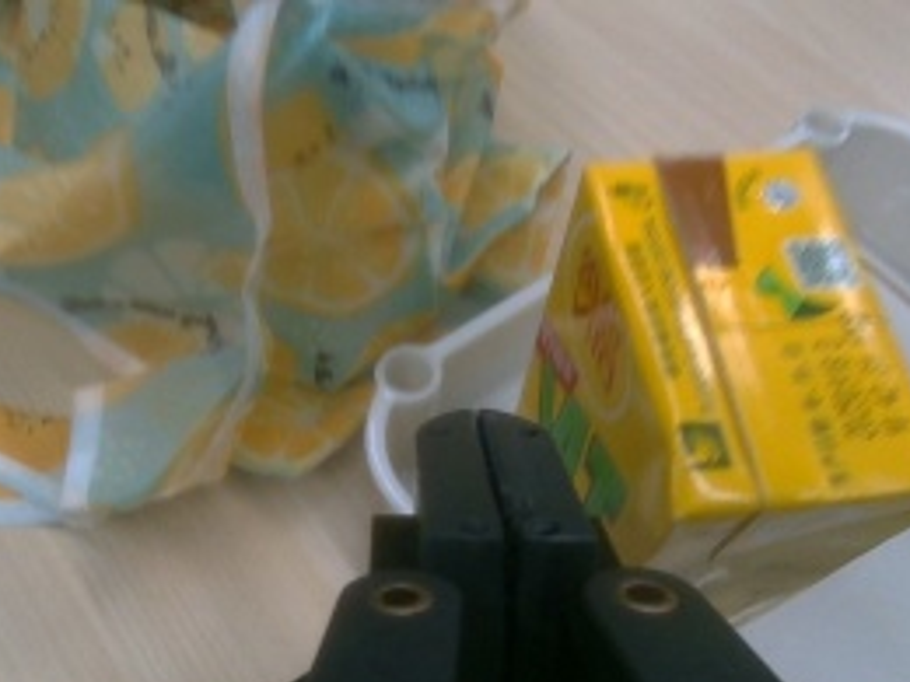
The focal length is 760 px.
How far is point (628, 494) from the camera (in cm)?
9.6
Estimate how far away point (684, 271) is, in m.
0.117
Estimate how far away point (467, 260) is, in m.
0.214
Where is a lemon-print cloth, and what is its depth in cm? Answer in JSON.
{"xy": [222, 180], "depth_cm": 15.5}
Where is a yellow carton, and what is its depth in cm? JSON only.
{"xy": [722, 396], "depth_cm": 10.7}
